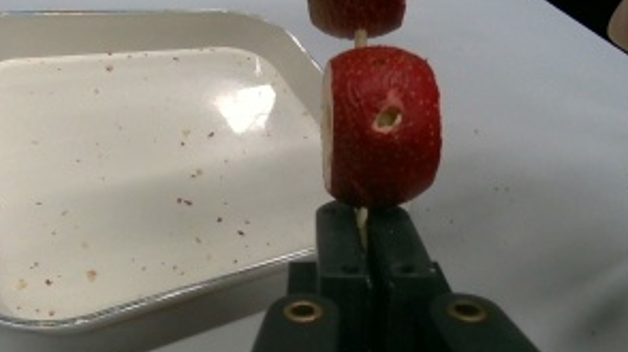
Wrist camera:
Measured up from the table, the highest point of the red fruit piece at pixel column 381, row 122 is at 8.5 cm.
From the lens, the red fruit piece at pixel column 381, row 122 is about 9.8 cm away.
